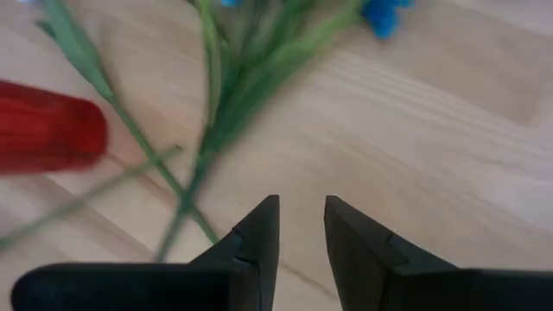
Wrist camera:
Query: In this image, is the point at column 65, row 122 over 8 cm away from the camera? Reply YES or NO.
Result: YES.
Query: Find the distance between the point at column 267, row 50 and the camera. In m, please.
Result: 0.169 m.
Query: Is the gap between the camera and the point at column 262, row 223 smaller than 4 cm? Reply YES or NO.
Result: NO.
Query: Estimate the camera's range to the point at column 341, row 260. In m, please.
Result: 0.084 m.
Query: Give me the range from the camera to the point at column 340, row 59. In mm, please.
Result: 175 mm.
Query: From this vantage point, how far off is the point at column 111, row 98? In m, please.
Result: 0.211 m.
